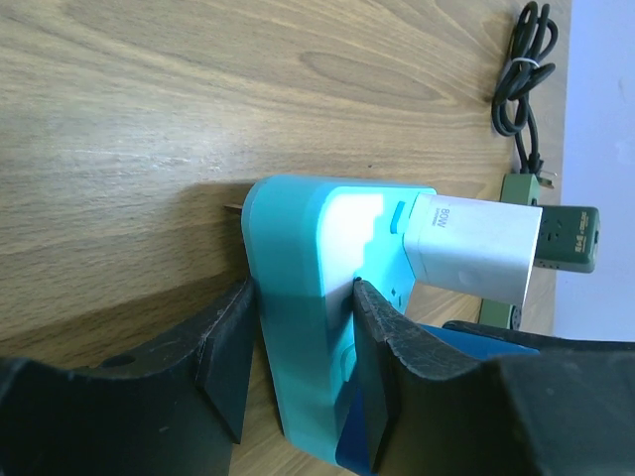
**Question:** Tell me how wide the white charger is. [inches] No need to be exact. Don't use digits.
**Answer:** Two inches

